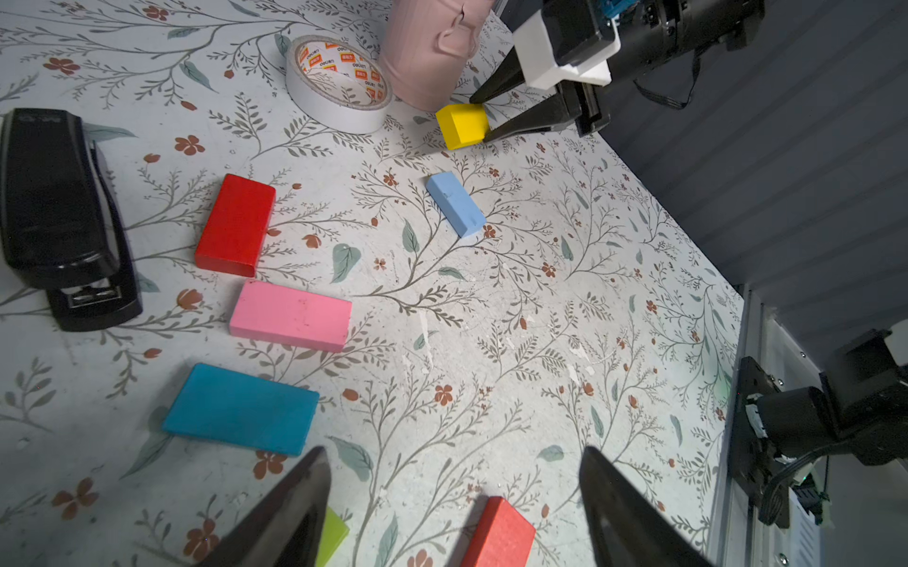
> The red block at (228, 249) — how much sideways and how much up or down to line up (m)? Tell me briefly.
I'd say 0.130 meters to the left and 0.021 meters up.
> How far off are the gripper fingertips from the pink block at (285, 315) (m)? Tell me briefly.
About 0.134 meters.
> pointing at the lime green block at (336, 530): required horizontal and vertical move
[m] Use a full sentence.
0.055 meters to the left and 0.076 meters down should do it.
> what's the forward distance to the red block at (228, 249) from the fingertips along the gripper's pointing direction
[m] Tell me briefly.
About 0.111 meters, forward only.
